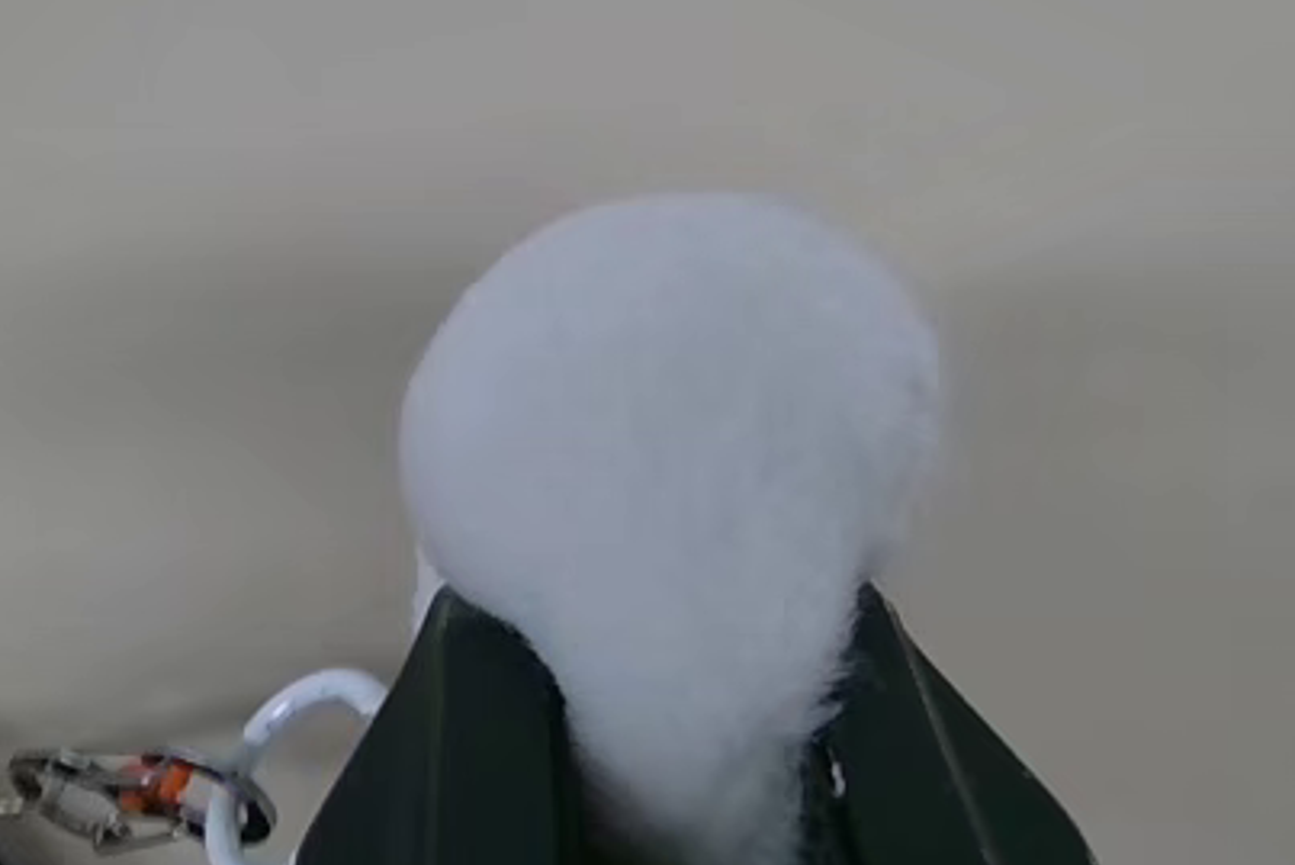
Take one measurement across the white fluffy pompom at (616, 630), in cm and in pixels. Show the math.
True size ≈ 2.5 cm
Opposite edges: (422, 568), (823, 696)
Apparent size = sqrt((823 - 422)^2 + (696 - 568)^2) = 421 px
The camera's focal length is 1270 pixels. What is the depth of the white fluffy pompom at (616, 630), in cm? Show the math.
Distance from the camera = focal length * true size / apparent size = 1270 * 2.5 / 421 = 7.5 cm
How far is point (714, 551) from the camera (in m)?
0.069
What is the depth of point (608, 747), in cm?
6.8
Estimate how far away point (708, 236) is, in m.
0.079
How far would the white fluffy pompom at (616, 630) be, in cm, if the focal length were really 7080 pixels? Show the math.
Distance from the camera = focal length * true size / apparent size = 7080 * 2.5 / 421 = 42.0 cm
